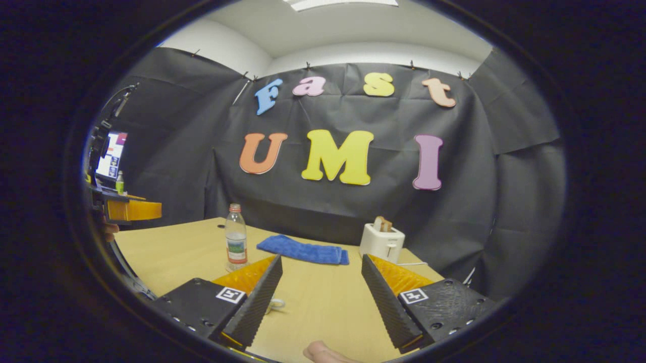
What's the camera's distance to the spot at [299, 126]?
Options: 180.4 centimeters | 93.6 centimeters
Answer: 93.6 centimeters
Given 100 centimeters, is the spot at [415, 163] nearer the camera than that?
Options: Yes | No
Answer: Yes
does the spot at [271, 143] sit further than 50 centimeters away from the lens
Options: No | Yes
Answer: Yes
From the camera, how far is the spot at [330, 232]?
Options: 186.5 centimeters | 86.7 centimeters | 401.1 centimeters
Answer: 86.7 centimeters
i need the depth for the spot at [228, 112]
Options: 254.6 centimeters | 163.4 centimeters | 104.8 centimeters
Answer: 104.8 centimeters
